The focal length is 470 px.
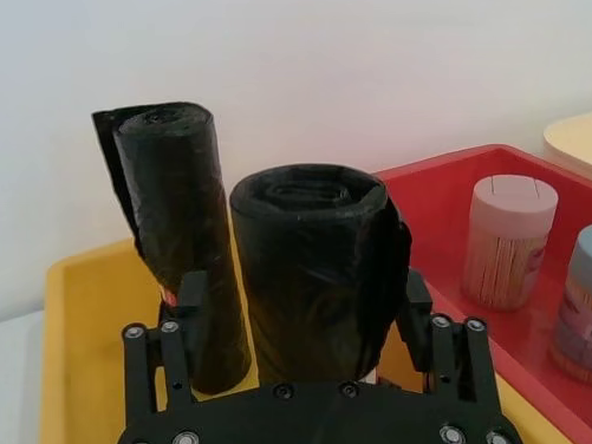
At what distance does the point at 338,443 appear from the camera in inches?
4.01

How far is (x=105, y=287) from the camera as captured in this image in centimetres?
31.9

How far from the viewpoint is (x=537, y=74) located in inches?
17.94

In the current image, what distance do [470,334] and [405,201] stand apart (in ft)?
0.829

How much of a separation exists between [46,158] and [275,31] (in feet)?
0.615

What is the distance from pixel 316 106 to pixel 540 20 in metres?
0.232

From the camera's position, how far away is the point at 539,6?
42.1cm

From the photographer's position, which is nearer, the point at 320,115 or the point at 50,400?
the point at 50,400

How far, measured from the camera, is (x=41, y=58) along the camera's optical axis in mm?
302

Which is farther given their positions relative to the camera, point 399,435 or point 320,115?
point 320,115

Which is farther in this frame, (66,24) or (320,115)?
(320,115)

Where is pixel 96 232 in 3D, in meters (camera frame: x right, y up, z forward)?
(-0.158, -0.008, 0.367)

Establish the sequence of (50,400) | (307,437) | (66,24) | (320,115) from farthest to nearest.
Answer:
(320,115)
(66,24)
(50,400)
(307,437)

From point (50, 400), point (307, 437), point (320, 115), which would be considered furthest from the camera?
point (320, 115)

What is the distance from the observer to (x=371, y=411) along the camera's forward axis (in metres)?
0.110

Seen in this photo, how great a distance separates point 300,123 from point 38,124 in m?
0.192

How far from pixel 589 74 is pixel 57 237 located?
532mm

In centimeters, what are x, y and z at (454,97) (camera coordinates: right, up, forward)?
(14.5, 11.4, 42.7)

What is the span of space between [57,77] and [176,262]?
0.185 meters

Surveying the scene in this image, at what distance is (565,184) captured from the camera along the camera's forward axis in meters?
0.367

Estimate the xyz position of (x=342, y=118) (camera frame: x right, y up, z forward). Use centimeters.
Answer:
(3.9, 8.7, 39.5)

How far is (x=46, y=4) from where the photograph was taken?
0.955ft

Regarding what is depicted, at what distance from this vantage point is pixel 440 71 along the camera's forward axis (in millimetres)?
409
